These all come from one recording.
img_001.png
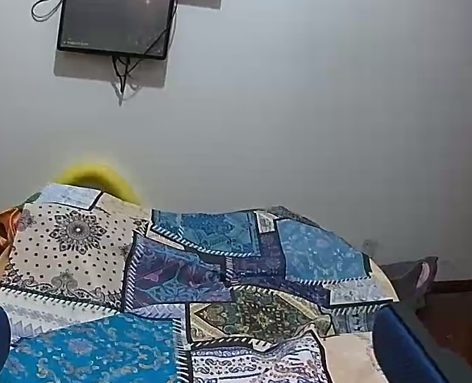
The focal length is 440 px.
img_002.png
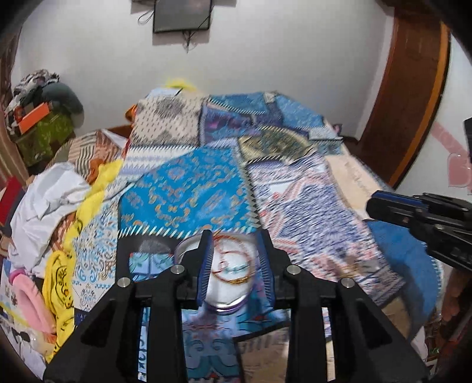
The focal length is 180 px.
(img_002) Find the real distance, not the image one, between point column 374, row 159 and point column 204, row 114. I get 198.1 cm.
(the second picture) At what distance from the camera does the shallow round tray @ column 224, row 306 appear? Depth: 15.6 cm.
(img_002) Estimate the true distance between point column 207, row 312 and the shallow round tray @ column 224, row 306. Around 3.6 cm.
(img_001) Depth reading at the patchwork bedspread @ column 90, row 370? I'd say 44.5 cm.
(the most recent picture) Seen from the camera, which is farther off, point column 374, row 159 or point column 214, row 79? I'd go with point column 374, row 159.
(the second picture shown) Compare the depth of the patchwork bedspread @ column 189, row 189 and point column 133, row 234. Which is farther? The patchwork bedspread @ column 189, row 189, it's more distant.
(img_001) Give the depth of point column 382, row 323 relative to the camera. The depth is 11.0 cm.
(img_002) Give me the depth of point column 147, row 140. Approximately 49.4 cm.
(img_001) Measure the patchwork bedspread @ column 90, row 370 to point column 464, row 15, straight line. Estimated: 210.8 cm.
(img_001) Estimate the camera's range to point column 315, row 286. The camera is 84.8 cm from point column 315, row 286.
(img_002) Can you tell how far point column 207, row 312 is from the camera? About 17.3 cm.
